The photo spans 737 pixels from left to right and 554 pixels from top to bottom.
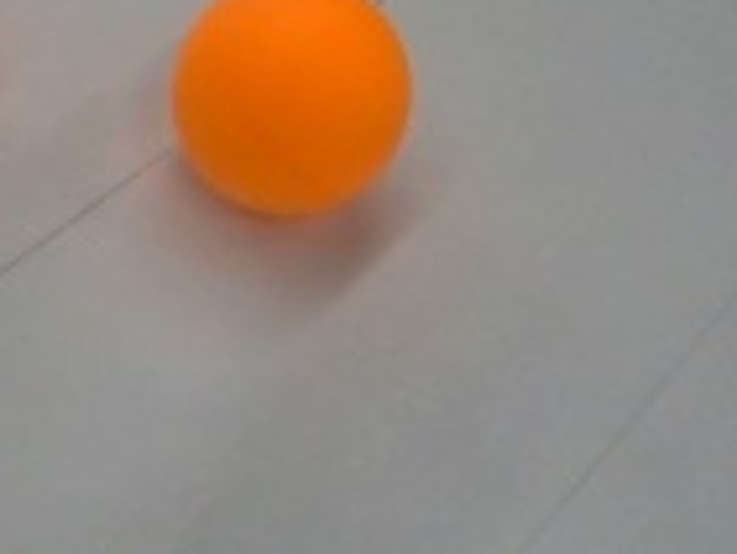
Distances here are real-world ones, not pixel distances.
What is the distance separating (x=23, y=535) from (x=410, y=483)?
0.060 metres

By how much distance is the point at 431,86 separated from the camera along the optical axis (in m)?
0.233

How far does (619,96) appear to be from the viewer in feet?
0.800

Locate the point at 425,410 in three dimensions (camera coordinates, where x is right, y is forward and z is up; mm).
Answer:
(9, 188, -22)

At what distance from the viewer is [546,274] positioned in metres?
0.211

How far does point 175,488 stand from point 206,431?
0.037 ft

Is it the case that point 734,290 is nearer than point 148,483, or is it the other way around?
point 148,483

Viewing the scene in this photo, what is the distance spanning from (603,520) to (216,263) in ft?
0.249

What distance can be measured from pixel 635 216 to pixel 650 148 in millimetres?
19

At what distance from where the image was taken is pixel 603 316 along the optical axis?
20.8 cm

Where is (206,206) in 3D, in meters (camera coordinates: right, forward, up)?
(-0.030, 0.203, 0.013)

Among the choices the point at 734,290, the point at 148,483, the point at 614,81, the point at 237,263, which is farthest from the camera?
the point at 614,81

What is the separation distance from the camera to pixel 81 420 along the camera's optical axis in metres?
0.171

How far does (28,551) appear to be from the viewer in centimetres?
15.7

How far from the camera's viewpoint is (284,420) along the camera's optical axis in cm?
18.0

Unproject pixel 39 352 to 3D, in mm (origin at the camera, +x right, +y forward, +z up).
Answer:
(-53, 177, -12)

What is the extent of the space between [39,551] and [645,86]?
0.159 metres

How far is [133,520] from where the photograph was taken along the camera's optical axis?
0.164 m

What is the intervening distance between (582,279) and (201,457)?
0.080m

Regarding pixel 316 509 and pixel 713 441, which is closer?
pixel 316 509

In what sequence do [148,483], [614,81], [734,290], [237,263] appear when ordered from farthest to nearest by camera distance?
[614,81] → [734,290] → [237,263] → [148,483]

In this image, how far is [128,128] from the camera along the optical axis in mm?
209

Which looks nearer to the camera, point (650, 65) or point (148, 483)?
point (148, 483)
